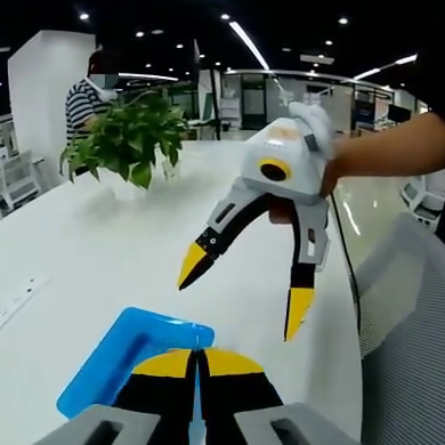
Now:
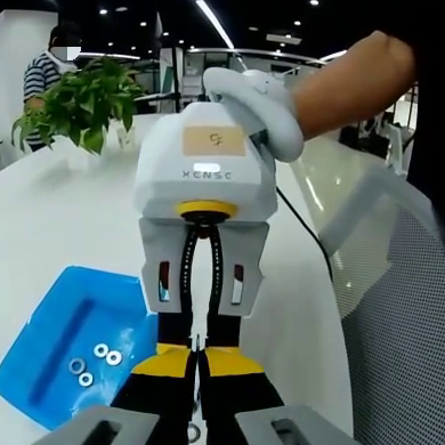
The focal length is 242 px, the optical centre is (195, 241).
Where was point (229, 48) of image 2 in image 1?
[265, 69]
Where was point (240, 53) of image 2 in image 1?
[275, 74]
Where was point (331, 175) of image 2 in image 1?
[368, 198]
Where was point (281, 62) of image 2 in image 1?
[315, 82]
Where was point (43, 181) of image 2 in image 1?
[91, 212]
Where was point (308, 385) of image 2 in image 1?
[327, 415]
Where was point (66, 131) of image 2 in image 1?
[115, 167]
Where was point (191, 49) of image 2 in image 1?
[227, 71]
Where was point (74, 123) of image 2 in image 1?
[122, 159]
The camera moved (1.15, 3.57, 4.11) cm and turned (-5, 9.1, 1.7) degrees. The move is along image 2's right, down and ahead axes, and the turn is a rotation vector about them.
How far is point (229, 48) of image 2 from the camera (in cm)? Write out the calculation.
Same point in image 1: (265, 69)
Lens distortion: too large to triangulate
Depth ≈ 452.0 cm
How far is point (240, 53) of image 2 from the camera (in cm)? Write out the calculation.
Same point in image 1: (275, 74)
Lens distortion: too large to triangulate
Depth ≈ 467.8 cm
